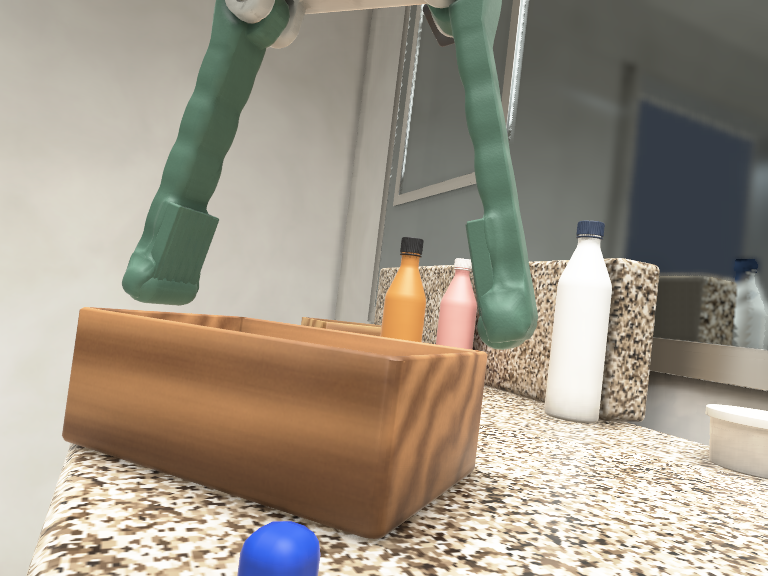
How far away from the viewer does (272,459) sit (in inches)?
11.68

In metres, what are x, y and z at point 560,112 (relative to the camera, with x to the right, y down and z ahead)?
(0.340, -0.338, 1.076)

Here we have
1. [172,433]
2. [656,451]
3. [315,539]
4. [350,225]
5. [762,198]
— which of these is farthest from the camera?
[350,225]

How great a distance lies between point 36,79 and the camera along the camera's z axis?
1696 mm

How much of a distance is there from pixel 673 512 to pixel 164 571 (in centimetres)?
32.5

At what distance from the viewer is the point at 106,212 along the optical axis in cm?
178.1

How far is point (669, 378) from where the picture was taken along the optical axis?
81.2 cm

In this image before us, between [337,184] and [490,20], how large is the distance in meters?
1.954

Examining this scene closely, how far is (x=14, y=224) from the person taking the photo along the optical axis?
1678mm

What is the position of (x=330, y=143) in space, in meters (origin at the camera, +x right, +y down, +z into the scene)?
(-0.200, -0.541, 2.093)

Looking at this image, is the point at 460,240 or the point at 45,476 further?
the point at 45,476

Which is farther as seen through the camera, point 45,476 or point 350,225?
point 350,225

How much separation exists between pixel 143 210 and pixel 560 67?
135.9 centimetres

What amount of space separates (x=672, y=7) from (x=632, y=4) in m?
0.091

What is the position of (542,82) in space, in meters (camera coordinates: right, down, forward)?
(0.322, -0.418, 1.137)

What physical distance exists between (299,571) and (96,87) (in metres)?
1.940

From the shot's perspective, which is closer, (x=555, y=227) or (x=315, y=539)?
(x=315, y=539)

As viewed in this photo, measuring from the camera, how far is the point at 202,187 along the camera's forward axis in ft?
0.744

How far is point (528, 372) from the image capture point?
879 mm

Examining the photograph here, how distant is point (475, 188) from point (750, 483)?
92.5cm

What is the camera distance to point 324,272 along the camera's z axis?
2090mm

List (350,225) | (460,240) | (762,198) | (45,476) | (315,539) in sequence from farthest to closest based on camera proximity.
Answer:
(350,225)
(45,476)
(460,240)
(762,198)
(315,539)

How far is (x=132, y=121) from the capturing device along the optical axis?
5.935 feet
